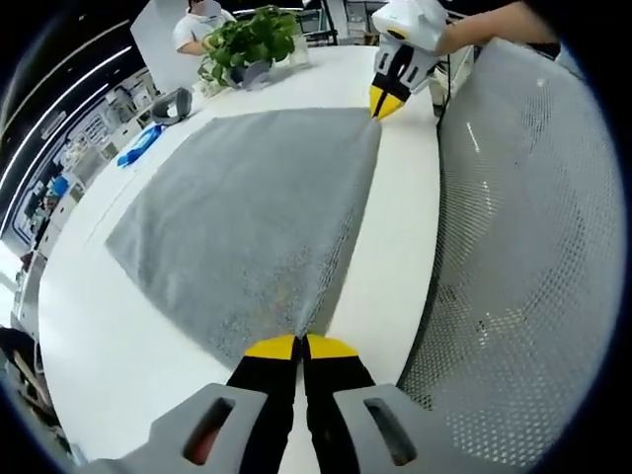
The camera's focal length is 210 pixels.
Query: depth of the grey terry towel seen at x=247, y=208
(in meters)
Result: around 0.197 meters
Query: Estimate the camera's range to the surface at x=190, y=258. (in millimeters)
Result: around 180 millimeters
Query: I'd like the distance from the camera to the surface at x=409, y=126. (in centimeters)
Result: around 24.7 centimeters
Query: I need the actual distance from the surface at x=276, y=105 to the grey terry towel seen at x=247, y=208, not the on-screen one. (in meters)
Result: around 0.293 meters
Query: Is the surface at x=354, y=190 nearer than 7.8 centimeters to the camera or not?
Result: no
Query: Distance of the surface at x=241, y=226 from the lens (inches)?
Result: around 7.3 inches
